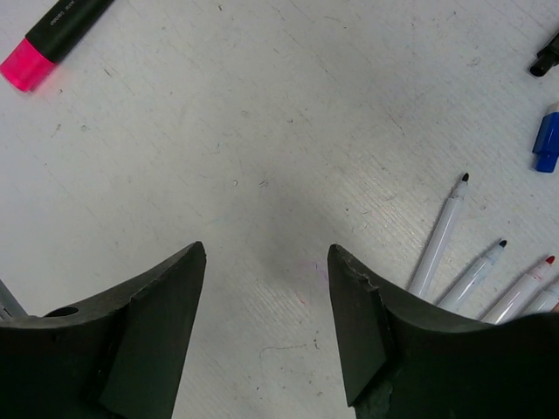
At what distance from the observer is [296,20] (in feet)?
0.745

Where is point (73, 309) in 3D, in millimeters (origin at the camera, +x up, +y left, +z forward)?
(-22, 48, 79)

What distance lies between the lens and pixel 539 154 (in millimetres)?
200

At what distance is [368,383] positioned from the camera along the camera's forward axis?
0.085 metres

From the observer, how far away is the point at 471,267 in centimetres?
20.8

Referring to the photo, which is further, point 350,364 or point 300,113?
point 300,113

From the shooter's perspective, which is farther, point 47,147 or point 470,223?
point 47,147

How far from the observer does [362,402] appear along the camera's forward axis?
0.301 feet

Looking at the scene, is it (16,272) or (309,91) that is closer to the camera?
(309,91)

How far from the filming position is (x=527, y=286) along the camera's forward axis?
0.665ft

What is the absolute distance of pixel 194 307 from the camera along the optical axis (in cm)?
13.5

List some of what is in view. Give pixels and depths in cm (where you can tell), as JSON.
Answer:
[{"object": "loose blue cap", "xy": [548, 140]}, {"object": "magenta cap", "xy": [24, 68], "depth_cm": 24.4}]

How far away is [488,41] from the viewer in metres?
0.208

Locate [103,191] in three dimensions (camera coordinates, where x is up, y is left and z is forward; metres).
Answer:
(0.017, 0.130, 0.250)

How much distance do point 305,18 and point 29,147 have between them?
0.744ft

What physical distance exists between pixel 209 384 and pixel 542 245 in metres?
0.233

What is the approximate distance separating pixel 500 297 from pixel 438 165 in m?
0.089

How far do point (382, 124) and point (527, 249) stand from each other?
11.6 cm
